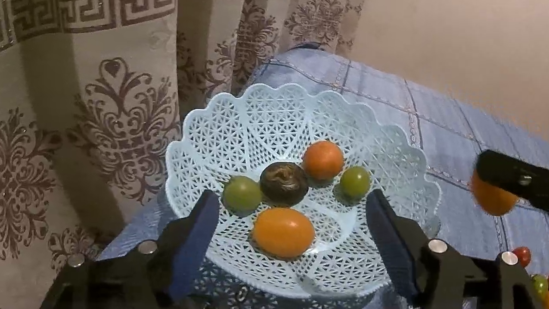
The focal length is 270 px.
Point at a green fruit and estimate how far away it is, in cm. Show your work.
Location: (241, 195)
Endpoints: (225, 185), (258, 205)
Apparent span = sqrt((258 - 225)**2 + (205 - 185)**2) = 39 px
Real span ~ 3.1 cm
Distance = focal length * real span / apparent span = 270 * 3.1 / 39 = 21.5 cm
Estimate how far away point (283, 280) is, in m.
0.146
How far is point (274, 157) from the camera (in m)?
0.268
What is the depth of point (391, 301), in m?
0.162
